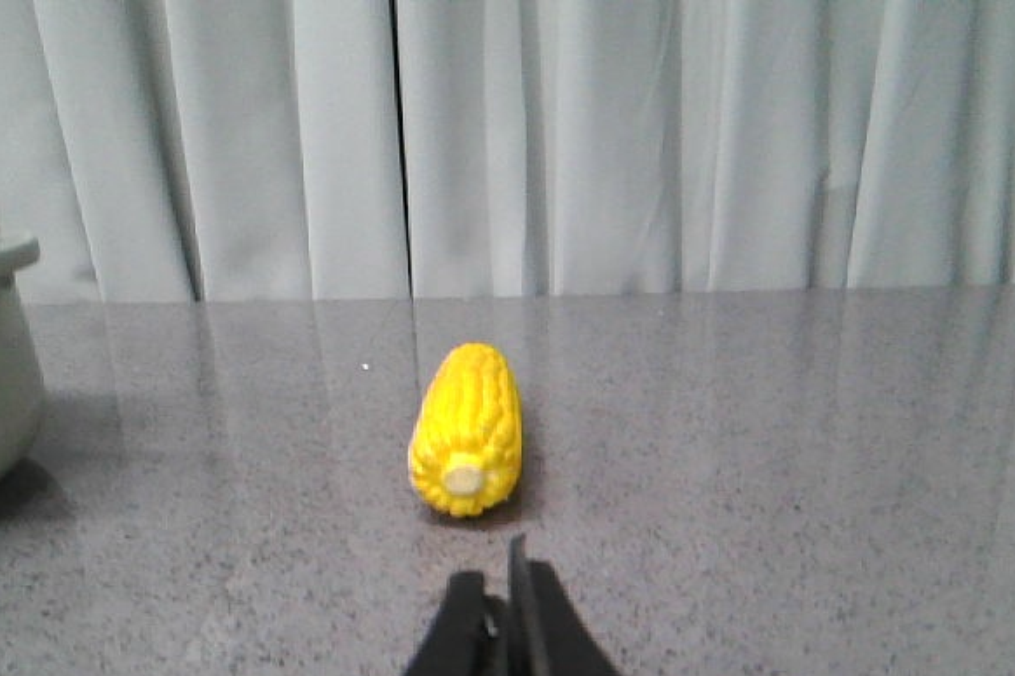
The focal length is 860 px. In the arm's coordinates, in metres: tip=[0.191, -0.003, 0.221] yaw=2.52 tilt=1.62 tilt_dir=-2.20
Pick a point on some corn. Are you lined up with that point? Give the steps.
Corn: pixel (464, 448)
Spot straight below the gripper: below the image
Error right in the image ≈ -0.019 m
Error up in the image ≈ 0.237 m
Image right, in the arm's axes = (cos(yaw), sin(yaw)) = (cos(2.52), sin(2.52)) = (-0.813, 0.582)
Image up, in the arm's axes = (-sin(yaw), cos(yaw)) = (-0.582, -0.813)
Move = error right · image right + error up · image up = -0.019 · (-0.813, 0.582) + 0.237 · (-0.582, -0.813) = (-0.122, -0.204) m
Target = tip + move = (0.191, -0.003) + (-0.122, -0.204) = (0.069, -0.207) m
Distance to move = √((-0.122)² + (-0.204)²) = 0.238 m
Lined up (within 0.02 m)? 0.238 ≥ 0.02, so no
